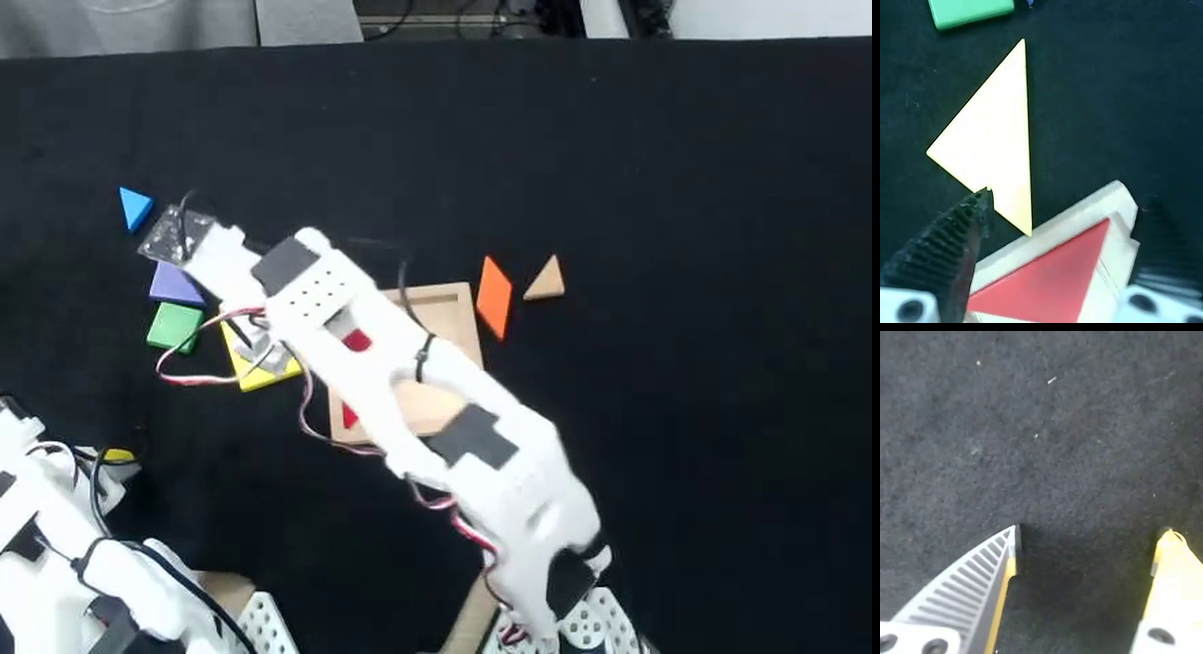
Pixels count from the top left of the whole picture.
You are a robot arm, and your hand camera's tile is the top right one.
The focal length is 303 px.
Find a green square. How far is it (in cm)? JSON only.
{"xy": [969, 12], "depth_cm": 13.2}
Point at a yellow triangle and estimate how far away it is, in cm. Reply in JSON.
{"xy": [992, 141], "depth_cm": 14.9}
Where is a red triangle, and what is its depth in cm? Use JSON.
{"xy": [1050, 282], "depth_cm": 16.5}
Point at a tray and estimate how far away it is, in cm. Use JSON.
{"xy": [1097, 209], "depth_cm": 16.0}
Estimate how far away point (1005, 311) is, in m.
0.167
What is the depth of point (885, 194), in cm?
15.6
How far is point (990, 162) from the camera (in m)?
0.151
